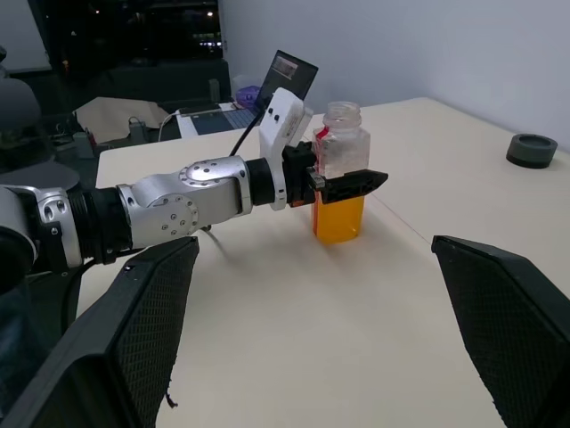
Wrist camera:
Tell me the distance from the viewpoint to the translucent orange-yellow drink at <338, 219>. Answer in mm. Reply in plain English.
Answer: Looks like 406 millimetres.
How far does the point at <84, 230> lie from the point of view of this shot, in mm? Reply in plain English.
Answer: It's roughly 275 millimetres from the lens.
As seen in the photo, which lies farther from the camera: the red label strip at <321, 133> or the point at <142, 243>? Reply in plain English.
Answer: The red label strip at <321, 133> is more distant.
Determine whether the point at <389, 198> is positioned at a distance of less than 200 millimetres from the camera.
Answer: nope
The point at <321, 354> is it farther from camera than the point at <219, 296>?
Answer: nope
Estimate depth: the point at <19, 101>. Answer in mm. Reply in plain English.
Answer: Roughly 1184 millimetres.
Taking depth into account, what's the distance between the point at <142, 243> and the red label strip at <321, 133>, in mm? Reply in plain English.
Answer: Best guess: 198 millimetres.
